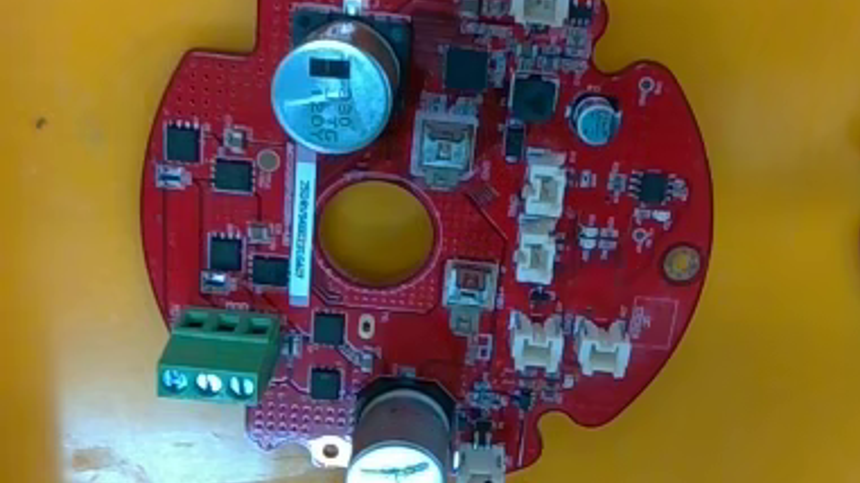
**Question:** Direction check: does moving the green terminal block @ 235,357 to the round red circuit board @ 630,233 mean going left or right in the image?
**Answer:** right

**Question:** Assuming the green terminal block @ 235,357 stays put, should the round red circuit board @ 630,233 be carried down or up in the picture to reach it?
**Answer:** down

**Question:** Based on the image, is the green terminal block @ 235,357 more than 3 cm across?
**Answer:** no

